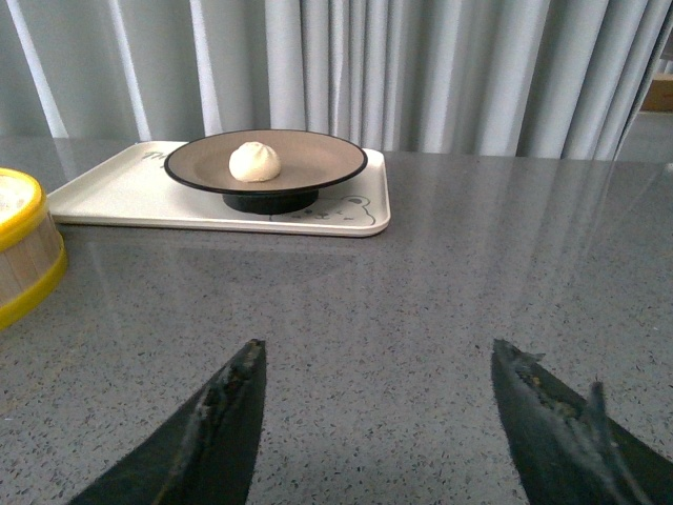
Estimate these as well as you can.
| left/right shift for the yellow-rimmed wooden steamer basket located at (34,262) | Left by 9.4in. |
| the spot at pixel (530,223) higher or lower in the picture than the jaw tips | Higher. |
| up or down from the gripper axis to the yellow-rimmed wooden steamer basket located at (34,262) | Down. |
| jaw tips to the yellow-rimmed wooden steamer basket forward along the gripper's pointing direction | 7.7in. |
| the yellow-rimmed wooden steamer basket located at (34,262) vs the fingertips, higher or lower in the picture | Higher. |
